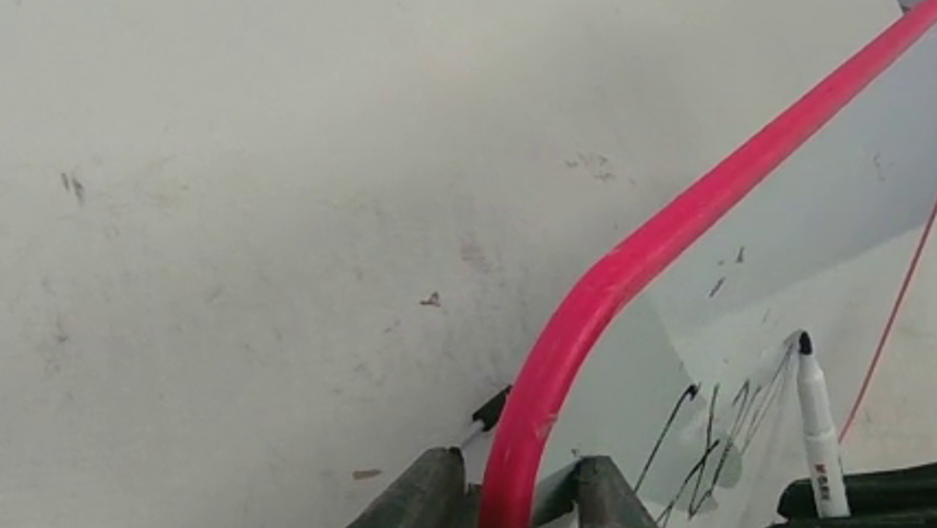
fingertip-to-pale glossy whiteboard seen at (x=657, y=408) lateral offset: Right: 2.4 centimetres
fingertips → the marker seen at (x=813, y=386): 16.9 centimetres
